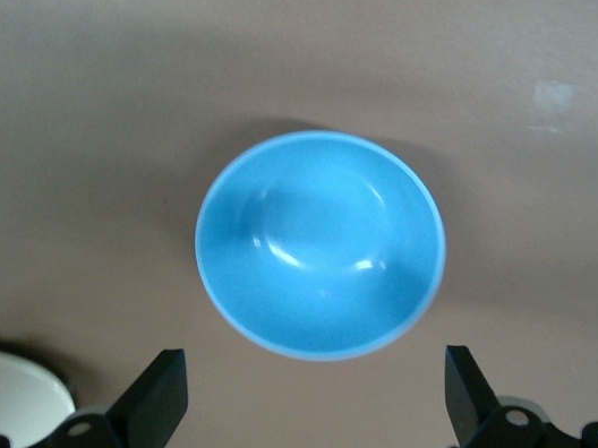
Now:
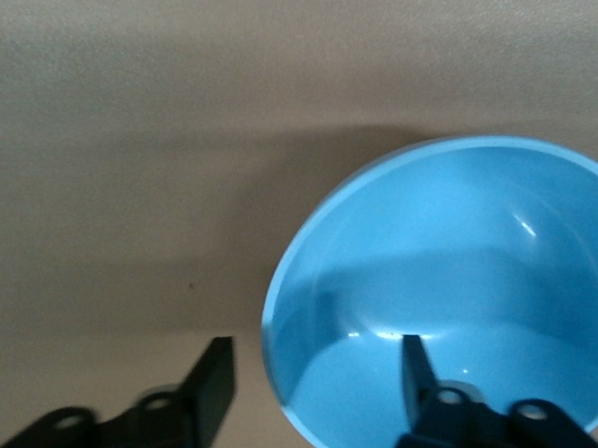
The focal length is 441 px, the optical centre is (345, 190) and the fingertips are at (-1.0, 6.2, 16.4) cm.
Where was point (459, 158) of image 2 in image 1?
[346, 148]
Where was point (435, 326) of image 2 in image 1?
[311, 255]
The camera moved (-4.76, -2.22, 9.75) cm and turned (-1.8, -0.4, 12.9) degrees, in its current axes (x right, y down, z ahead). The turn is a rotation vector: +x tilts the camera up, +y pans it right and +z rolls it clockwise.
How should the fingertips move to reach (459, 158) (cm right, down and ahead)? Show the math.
In image 1: (346, 148)
Lens distortion: small
Corrected for the turn = (346, 148) rotated by (1.8, 0.4, -12.9) degrees = (338, 135)
Shift in x = 338 - 459 = -121 px
Pixels from centre = 338 - 345 = -7 px
Depth = (focal length × move right - pixels from centre × move ahead) / shift = (441 × (-4.76) - (-7) × 9.75) / (-121) = (-2099.16 - (-68.25)) / (-121) = -2030.91 / (-121) = 16.8 cm
Right of the camera = (x - centre x) × depth / focal length = (459 - 345) × 16.8 / 441 = 4.3 cm
Down from the camera = (y - centre y) × depth / focal length = (158 - 190) × 16.8 / 441 = -1.2 cm
From the fingertips = (right, down, depth) - fingertips = (4.3, -1.2, 16.8) - (-1.0, 6.2, 16.4) = (5.3, -7.4, 0.4) cm
Between the fingers? no
